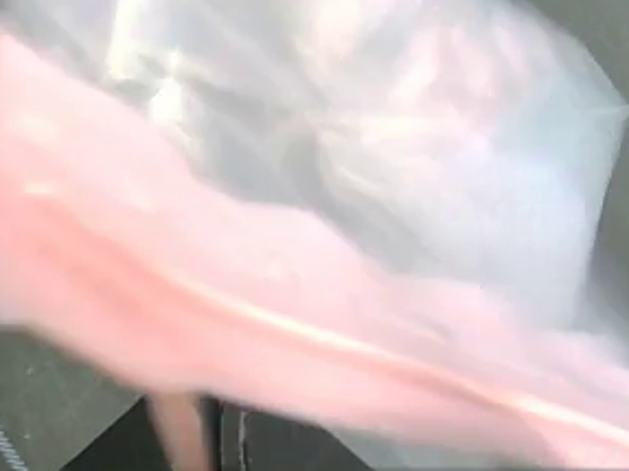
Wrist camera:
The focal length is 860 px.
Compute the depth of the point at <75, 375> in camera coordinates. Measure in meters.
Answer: 0.233 metres.
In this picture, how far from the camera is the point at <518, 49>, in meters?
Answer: 0.337 metres.
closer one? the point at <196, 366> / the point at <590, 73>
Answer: The point at <196, 366>.
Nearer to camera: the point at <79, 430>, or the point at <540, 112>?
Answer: The point at <79, 430>.
